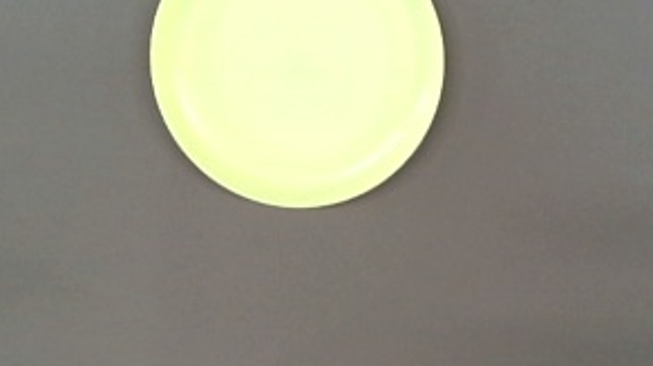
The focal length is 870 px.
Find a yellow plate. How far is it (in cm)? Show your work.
Pixel: (294, 52)
Opposite edges: (150, 59), (441, 59)
Apparent size = 441 - 150 = 291 px
True size ~ 18.7 cm
Depth = focal length * true size / apparent size = 870 * 18.7 / 291 = 55.9 cm
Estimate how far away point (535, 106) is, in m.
0.57
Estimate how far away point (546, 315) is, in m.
0.62
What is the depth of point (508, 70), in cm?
56.5
